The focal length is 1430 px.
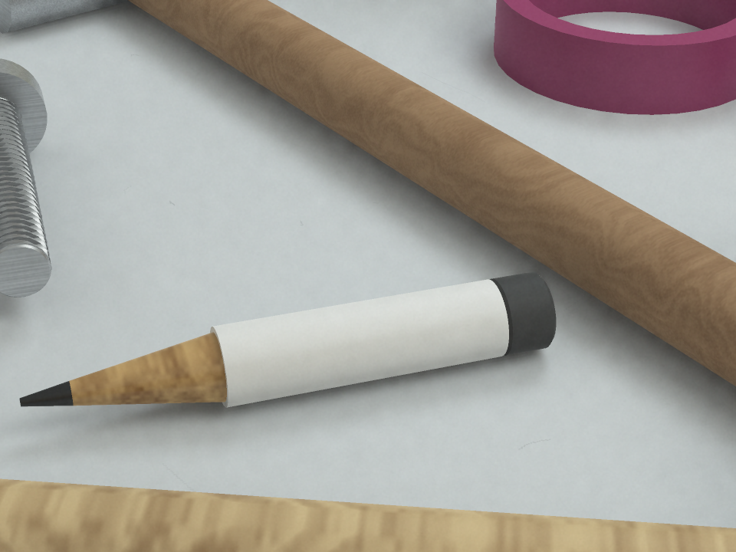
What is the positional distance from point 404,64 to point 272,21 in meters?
0.055

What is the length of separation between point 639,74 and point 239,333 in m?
0.188

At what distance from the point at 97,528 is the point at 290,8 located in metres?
0.305

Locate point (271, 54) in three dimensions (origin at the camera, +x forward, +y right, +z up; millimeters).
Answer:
(451, -30, 70)

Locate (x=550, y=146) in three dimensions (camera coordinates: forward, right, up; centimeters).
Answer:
(44.1, 5.6, 4.0)

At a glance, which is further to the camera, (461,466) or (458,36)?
(458,36)

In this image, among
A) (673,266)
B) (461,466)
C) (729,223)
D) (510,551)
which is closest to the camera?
(510,551)

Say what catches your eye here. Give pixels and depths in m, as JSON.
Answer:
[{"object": "marker", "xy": [328, 347], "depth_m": 0.327}]

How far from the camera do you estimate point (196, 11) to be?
480 millimetres

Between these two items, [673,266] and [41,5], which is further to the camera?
[41,5]

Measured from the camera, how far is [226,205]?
1.346 feet

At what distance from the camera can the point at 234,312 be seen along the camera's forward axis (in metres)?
0.365

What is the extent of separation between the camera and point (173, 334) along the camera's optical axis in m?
0.357

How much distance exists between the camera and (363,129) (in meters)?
0.419

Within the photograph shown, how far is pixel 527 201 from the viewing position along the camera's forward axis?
372 millimetres

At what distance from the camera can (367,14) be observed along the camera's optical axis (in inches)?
20.72

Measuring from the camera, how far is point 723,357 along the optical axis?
1.076ft

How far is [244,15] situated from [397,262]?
4.86 inches
